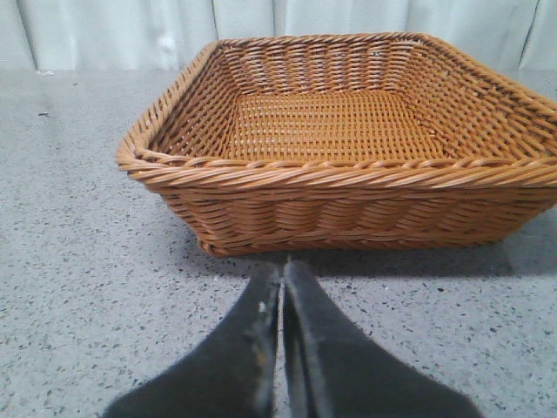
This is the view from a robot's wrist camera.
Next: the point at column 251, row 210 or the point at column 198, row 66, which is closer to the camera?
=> point at column 251, row 210
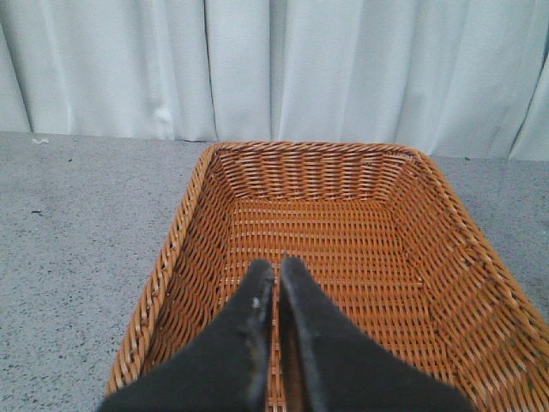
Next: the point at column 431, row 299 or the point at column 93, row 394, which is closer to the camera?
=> point at column 93, row 394
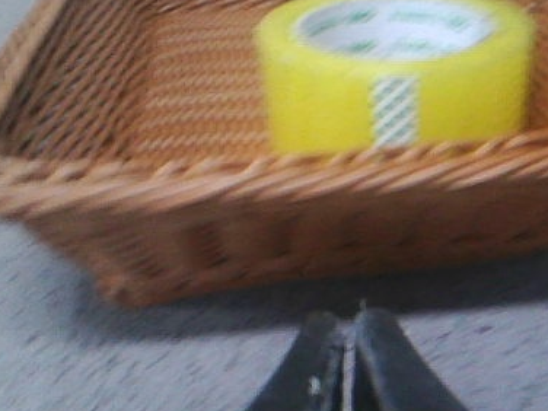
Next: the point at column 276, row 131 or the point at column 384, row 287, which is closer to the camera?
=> point at column 384, row 287
